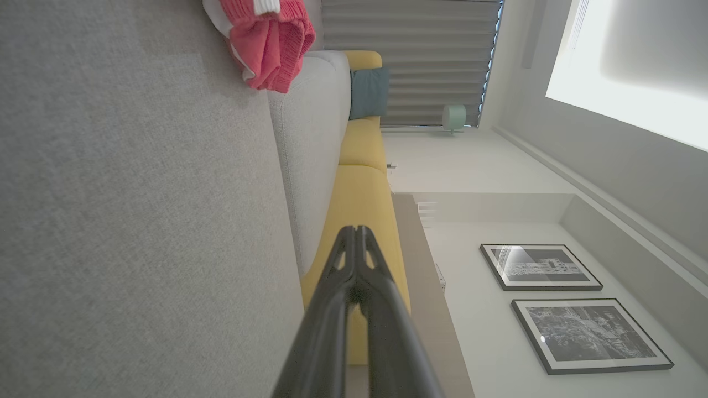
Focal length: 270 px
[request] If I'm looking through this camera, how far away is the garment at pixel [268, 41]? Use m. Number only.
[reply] 0.236
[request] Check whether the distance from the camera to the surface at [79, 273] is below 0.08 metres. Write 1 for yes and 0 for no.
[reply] 0
